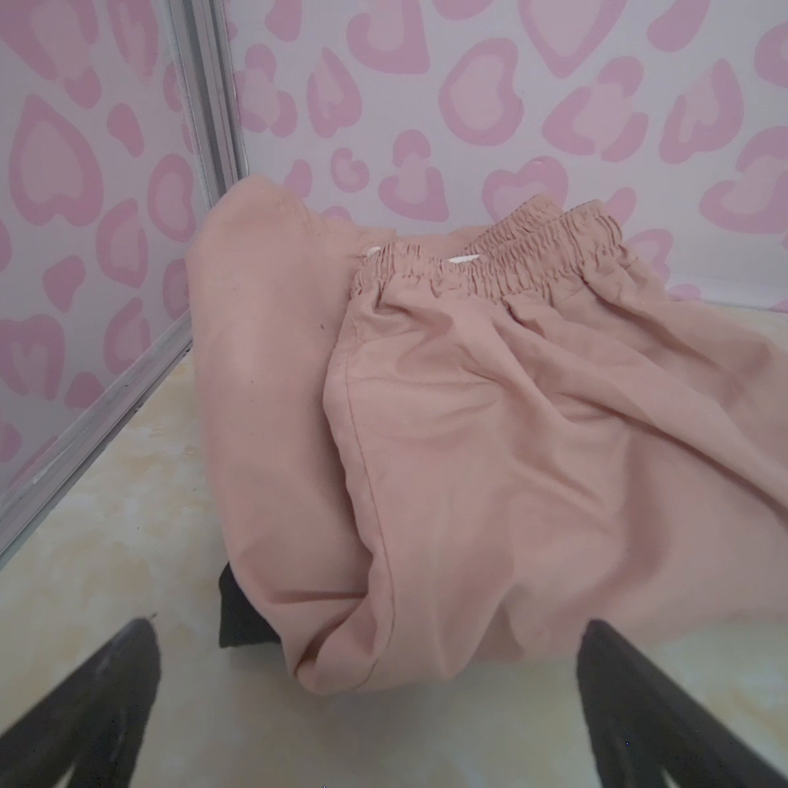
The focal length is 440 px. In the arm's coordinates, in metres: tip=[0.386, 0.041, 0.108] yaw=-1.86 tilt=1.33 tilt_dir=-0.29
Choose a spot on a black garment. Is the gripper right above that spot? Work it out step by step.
Black garment: pixel (241, 628)
Spot straight below the gripper: (358, 772)
Gap right in the picture ≈ -0.047 m
Gap up in the picture ≈ 0.040 m
Picture right, in the arm's axes = (cos(yaw), sin(yaw)) = (cos(-1.86), sin(-1.86)) = (-0.285, -0.958)
Picture up, in the arm's axes = (-sin(yaw), cos(yaw)) = (0.958, -0.285)
Move = gap right × picture right + gap up × picture up = -0.047 × (-0.285, -0.958) + 0.040 × (0.958, -0.285) = (0.052, 0.034) m
Goal = tip + move = (0.386, 0.041) + (0.052, 0.034) = (0.438, 0.075) m
Length of the move = √(0.052² + 0.034²) = 0.062 m
Lined up (within 0.02 m)? 0.062 ≥ 0.02, so no
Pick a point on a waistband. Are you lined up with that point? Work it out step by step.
Waistband: pixel (578, 247)
Spot straight below the gripper: (358, 772)
Gap right in the picture ≈ 0.117 m
Gap up in the picture ≈ 0.188 m
Picture right, in the arm's axes = (cos(yaw), sin(yaw)) = (cos(-1.86), sin(-1.86)) = (-0.285, -0.958)
Picture up, in the arm's axes = (-sin(yaw), cos(yaw)) = (0.958, -0.285)
Move = gap right × picture right + gap up × picture up = 0.117 × (-0.285, -0.958) + 0.188 × (0.958, -0.285) = (0.147, -0.166) m
Goal = tip + move = (0.386, 0.041) + (0.147, -0.166) = (0.533, -0.125) m
Length of the move = √(0.147² + (-0.166)²) = 0.222 m
Lined up (within 0.02 m)? 0.222 ≥ 0.02, so no
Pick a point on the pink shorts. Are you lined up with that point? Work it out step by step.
Pink shorts: pixel (508, 450)
Spot straight below the gripper: (358, 772)
Gap right in the picture ≈ 0.063 m
Gap up in the picture ≈ 0.088 m
Picture right, in the arm's axes = (cos(yaw), sin(yaw)) = (cos(-1.86), sin(-1.86)) = (-0.285, -0.958)
Picture up, in the arm's axes = (-sin(yaw), cos(yaw)) = (0.958, -0.285)
Move = gap right × picture right + gap up × picture up = 0.063 × (-0.285, -0.958) + 0.088 × (0.958, -0.285) = (0.066, -0.085) m
Goal = tip + move = (0.386, 0.041) + (0.066, -0.085) = (0.452, -0.044) m
Length of the move = √(0.066² + (-0.085)²) = 0.108 m
Lined up (within 0.02 m)? 0.108 ≥ 0.02, so no
